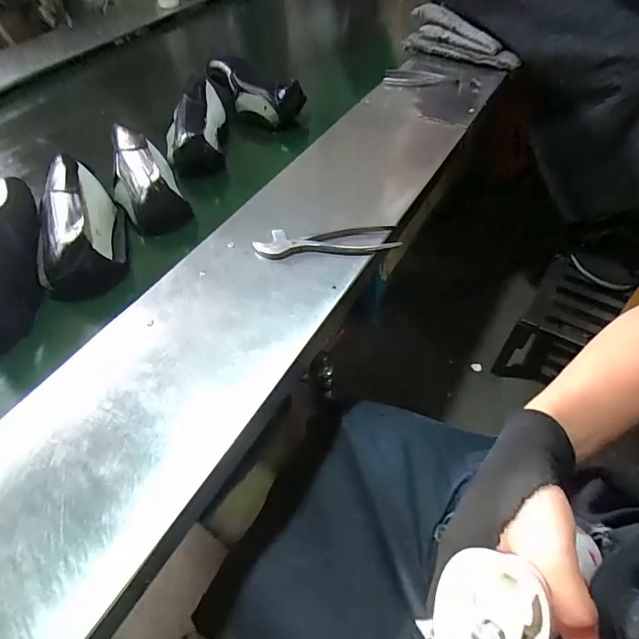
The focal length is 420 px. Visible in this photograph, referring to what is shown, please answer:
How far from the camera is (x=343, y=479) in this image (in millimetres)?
593

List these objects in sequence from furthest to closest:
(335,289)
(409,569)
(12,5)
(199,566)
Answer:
(12,5)
(199,566)
(335,289)
(409,569)

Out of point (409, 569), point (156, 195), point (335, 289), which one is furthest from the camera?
point (156, 195)

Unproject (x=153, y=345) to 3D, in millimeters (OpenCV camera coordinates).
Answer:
(-190, 30, 486)

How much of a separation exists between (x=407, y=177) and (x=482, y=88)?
238 millimetres

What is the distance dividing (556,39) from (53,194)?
107.0 centimetres

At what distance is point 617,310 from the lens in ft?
3.73

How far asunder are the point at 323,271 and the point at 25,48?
1417 millimetres

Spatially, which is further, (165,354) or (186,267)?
(186,267)

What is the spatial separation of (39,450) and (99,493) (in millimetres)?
79

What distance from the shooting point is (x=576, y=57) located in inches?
39.74

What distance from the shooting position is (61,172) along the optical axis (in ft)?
2.05

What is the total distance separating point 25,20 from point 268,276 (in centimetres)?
139.1

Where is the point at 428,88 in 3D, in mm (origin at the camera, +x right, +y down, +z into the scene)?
(232, -494, 902)

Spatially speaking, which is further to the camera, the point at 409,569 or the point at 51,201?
the point at 51,201

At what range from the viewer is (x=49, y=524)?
373 millimetres

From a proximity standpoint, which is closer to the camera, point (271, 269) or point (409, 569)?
point (409, 569)

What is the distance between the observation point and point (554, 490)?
0.25 m

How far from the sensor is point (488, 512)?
0.26m

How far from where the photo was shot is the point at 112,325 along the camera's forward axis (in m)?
0.51

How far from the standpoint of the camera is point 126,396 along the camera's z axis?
0.45 meters

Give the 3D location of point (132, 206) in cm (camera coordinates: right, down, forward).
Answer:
(-28.5, -17.2, 64.4)

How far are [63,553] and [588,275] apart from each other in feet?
4.24
